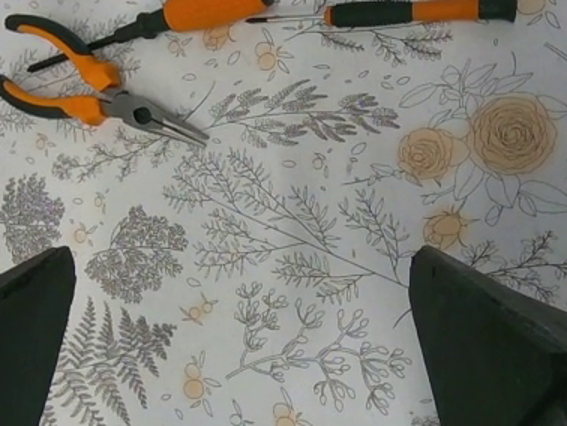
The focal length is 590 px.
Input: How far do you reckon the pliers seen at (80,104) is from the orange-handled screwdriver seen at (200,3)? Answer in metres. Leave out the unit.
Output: 0.098
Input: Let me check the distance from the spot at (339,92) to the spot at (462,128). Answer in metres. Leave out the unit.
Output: 0.067
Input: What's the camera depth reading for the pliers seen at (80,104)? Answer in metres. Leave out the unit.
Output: 0.353
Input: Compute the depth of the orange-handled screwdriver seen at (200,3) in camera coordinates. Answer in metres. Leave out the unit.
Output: 0.324
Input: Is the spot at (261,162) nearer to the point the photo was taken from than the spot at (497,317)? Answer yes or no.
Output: No.
